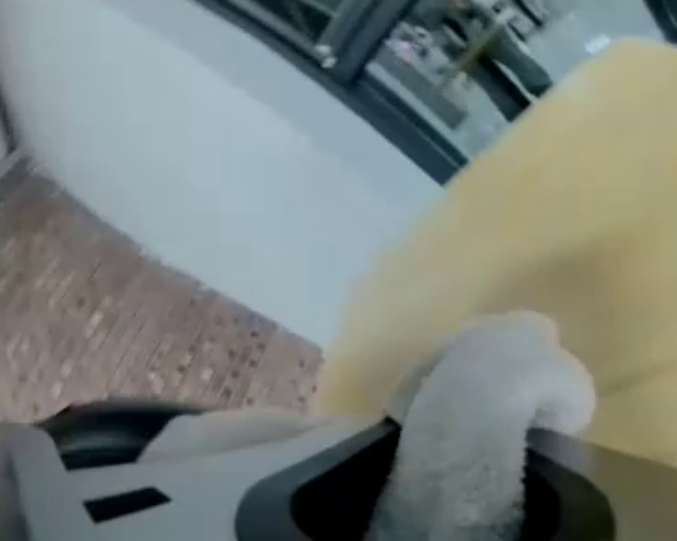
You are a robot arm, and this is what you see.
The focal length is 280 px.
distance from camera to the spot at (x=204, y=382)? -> about 52.1 inches
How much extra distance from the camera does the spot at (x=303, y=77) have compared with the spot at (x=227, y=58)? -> about 4.3 inches
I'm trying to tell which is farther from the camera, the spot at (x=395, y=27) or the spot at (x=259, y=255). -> the spot at (x=259, y=255)
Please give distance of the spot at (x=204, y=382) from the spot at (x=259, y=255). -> about 27.7 inches
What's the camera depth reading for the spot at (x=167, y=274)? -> about 58.1 inches
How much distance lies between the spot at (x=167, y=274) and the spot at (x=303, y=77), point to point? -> about 46.7 inches
